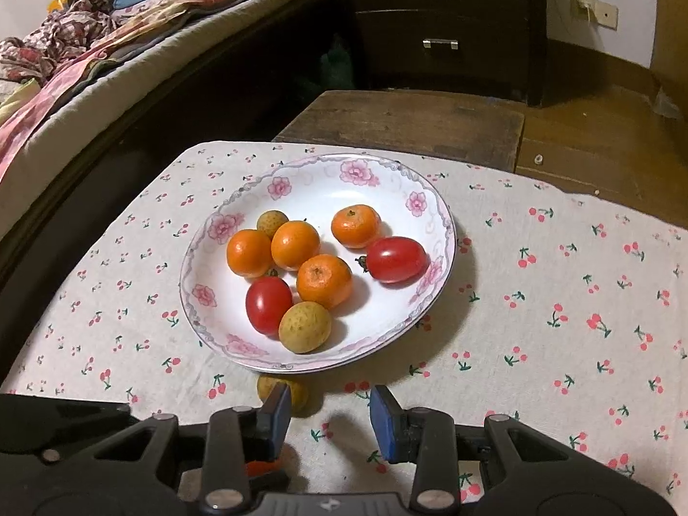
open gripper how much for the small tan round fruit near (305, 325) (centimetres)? 3.1 centimetres
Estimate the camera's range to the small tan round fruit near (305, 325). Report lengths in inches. 7.8 inches
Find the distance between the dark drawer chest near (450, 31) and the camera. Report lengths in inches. 26.8 inches
